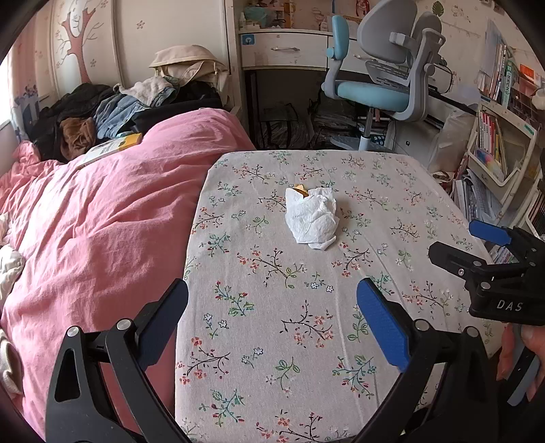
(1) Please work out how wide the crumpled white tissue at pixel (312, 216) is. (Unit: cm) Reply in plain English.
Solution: The physical width of the crumpled white tissue at pixel (312, 216) comes out to 7.3 cm.
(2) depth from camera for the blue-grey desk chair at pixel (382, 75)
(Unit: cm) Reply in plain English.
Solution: The camera sees the blue-grey desk chair at pixel (382, 75) at a depth of 53.8 cm.
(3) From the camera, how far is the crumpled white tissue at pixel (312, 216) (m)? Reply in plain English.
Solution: The crumpled white tissue at pixel (312, 216) is at a depth of 0.279 m.
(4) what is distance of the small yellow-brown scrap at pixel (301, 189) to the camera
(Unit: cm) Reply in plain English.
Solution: The estimated depth of the small yellow-brown scrap at pixel (301, 189) from the camera is 33.3 cm.
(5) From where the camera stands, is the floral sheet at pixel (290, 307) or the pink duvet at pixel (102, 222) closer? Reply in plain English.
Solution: Of the two, the floral sheet at pixel (290, 307) and the pink duvet at pixel (102, 222), the one nearest the camera is the floral sheet.
